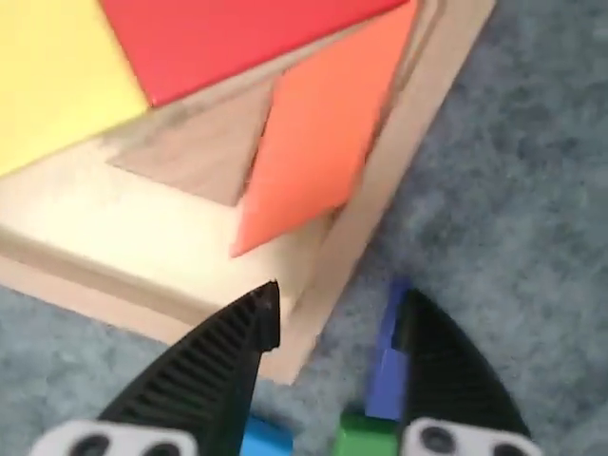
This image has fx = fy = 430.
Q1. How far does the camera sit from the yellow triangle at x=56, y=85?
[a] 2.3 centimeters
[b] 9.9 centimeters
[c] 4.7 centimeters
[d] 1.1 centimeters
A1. [b] 9.9 centimeters

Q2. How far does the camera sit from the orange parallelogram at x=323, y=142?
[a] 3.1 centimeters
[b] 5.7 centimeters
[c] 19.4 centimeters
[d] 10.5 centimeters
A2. [d] 10.5 centimeters

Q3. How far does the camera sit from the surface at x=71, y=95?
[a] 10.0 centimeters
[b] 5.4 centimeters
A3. [a] 10.0 centimeters

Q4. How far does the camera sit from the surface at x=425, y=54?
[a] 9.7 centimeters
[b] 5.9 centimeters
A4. [a] 9.7 centimeters

